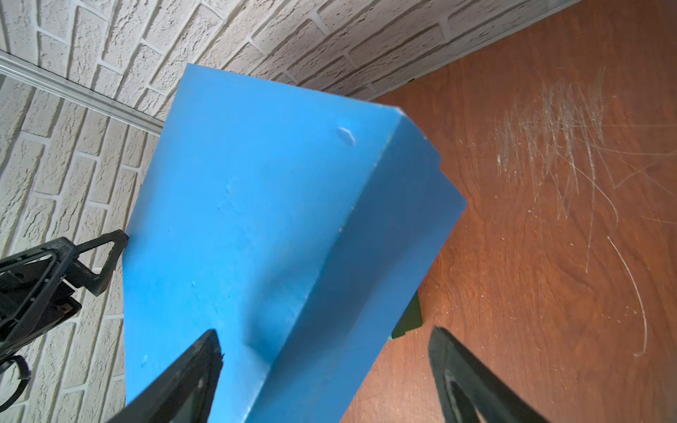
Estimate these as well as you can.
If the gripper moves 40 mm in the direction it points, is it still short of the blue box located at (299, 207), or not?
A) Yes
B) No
B
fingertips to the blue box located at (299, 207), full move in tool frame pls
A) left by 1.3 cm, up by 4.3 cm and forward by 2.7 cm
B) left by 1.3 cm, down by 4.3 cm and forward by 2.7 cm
A
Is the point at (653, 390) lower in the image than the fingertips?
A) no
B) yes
B
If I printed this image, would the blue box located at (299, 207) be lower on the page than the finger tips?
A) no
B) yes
A
